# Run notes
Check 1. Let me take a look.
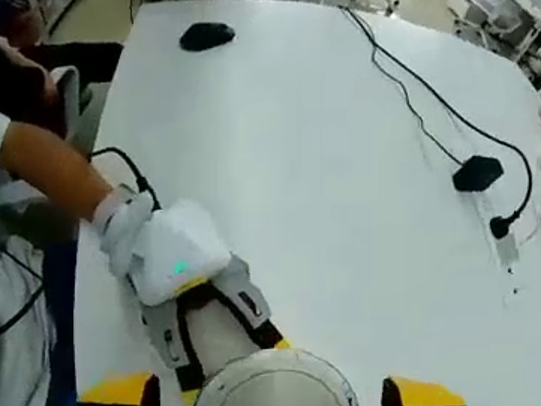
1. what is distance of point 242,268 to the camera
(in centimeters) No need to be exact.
about 27 centimetres
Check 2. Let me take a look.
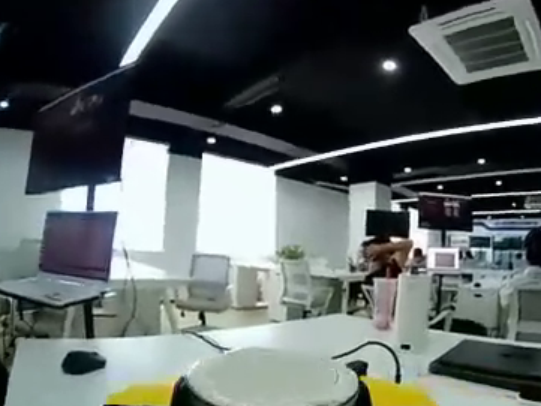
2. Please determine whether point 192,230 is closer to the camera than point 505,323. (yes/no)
no
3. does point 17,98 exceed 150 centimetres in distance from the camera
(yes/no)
yes
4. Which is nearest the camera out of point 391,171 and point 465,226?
point 465,226
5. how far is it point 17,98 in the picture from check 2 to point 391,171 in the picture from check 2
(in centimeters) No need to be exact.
about 669 centimetres
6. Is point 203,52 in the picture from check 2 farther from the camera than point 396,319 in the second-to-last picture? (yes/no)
yes
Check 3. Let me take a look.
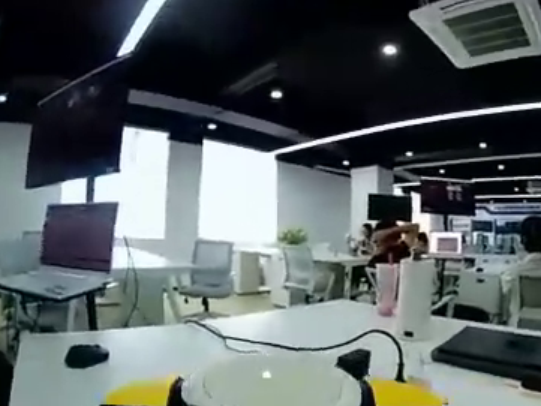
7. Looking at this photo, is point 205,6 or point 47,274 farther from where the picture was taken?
point 205,6
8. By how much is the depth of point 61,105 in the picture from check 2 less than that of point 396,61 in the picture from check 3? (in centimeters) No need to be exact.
199 centimetres
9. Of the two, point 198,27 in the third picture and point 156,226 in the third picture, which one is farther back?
point 156,226 in the third picture
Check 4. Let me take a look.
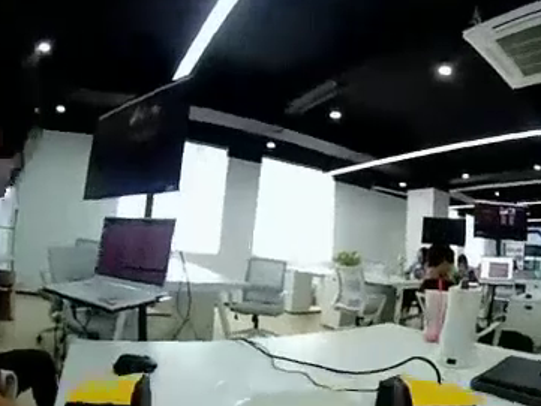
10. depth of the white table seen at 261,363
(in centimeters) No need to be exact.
about 70 centimetres
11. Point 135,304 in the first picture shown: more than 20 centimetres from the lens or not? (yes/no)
yes
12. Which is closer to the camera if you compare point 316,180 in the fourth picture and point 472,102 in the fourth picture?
point 472,102 in the fourth picture
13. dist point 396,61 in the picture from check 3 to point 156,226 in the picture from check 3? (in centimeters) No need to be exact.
about 391 centimetres
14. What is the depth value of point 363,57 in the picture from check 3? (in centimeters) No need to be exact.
about 297 centimetres
